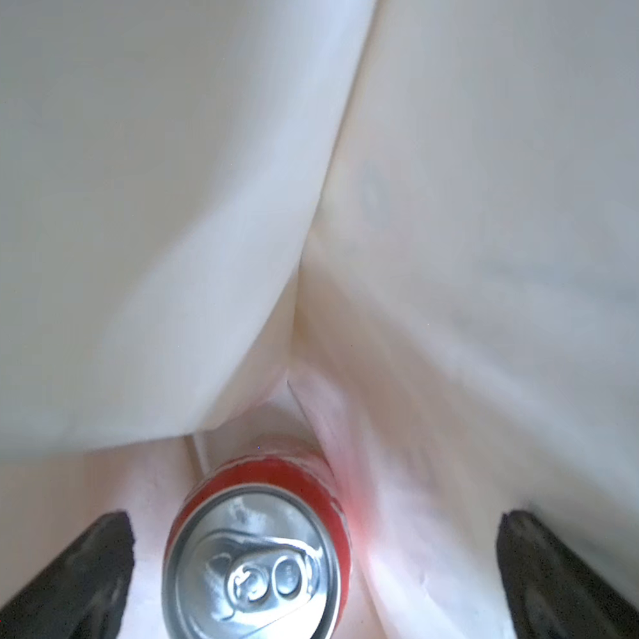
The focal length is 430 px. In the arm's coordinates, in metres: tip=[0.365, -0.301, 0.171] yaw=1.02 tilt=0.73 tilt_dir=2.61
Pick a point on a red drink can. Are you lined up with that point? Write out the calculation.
Red drink can: at (256, 573)
Going straight down, the gripper lands at: (316, 504)
Offset right in the image ≈ -0.018 m
Offset up in the image ≈ -0.018 m
Image right, in the arm's axes = (cos(yaw), sin(yaw)) = (cos(1.02), sin(1.02)) = (0.523, 0.852)
Image up, in the arm's axes = (-sin(yaw), cos(yaw)) = (-0.852, 0.523)
Move = offset right × image right + offset up × image up = -0.018 × (0.523, 0.852) + (-0.018) × (-0.852, 0.523) = (0.006, -0.025) m
Target = tip + move = (0.365, -0.301) + (0.006, -0.025) = (0.371, -0.326) m
Length of the move = √(0.006² + (-0.025)²) = 0.026 m
Lined up (within 0.02 m)? 0.026 ≥ 0.02, so no
